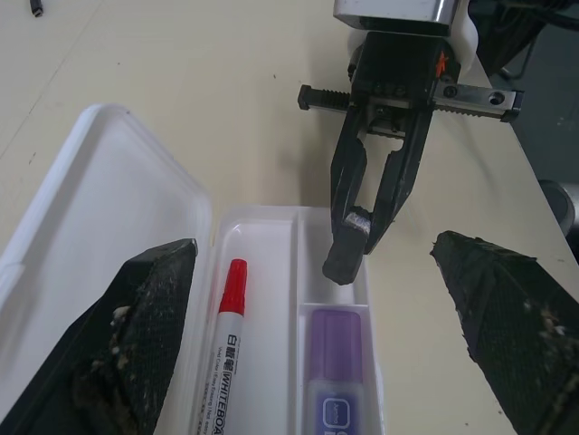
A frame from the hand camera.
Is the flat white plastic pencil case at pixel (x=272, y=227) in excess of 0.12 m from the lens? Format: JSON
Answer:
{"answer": true}
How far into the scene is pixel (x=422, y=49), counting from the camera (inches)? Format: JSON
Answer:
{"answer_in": 6.0}
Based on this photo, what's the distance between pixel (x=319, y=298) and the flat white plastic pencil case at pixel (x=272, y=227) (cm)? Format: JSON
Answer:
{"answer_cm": 5.4}
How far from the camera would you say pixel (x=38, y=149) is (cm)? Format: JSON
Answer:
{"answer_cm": 26.5}
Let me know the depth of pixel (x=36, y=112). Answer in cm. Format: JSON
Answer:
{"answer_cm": 28.7}
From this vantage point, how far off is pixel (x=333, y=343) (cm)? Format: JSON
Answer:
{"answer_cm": 17.7}
